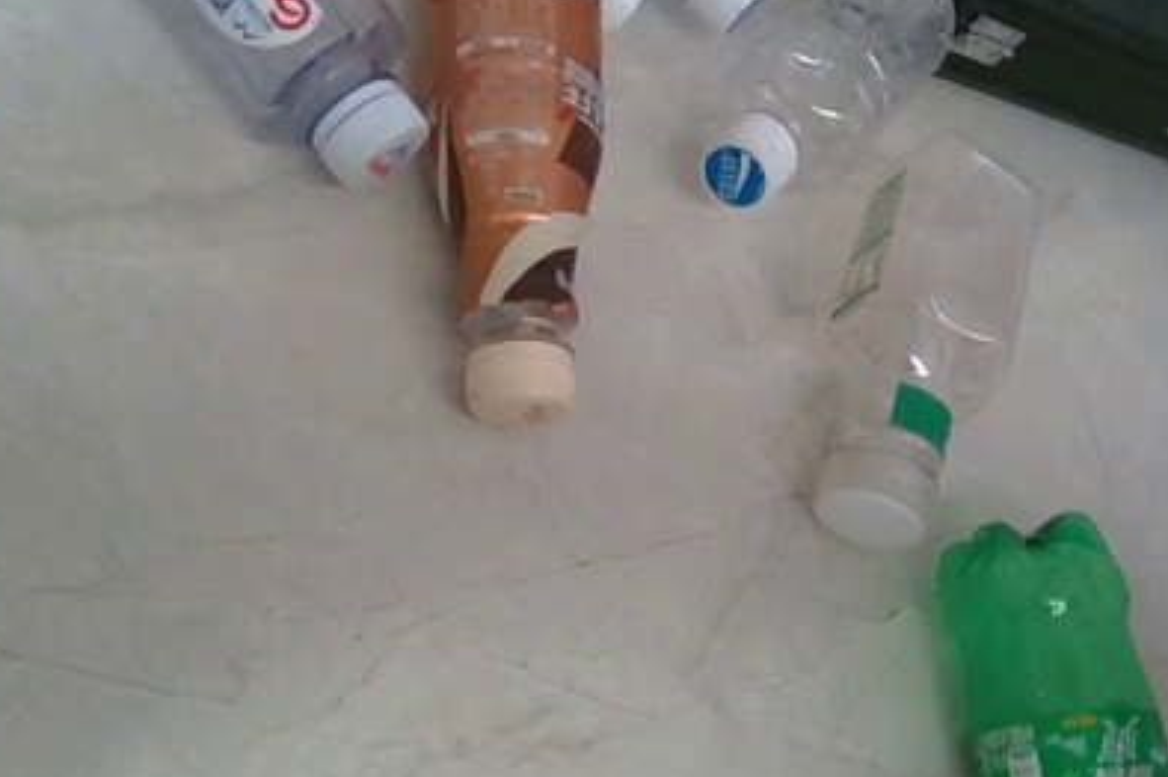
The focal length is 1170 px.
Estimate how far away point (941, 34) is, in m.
0.503
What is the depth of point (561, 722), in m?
0.335
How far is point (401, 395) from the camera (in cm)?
35.2
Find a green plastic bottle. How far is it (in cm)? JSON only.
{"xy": [1074, 775], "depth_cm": 36.1}
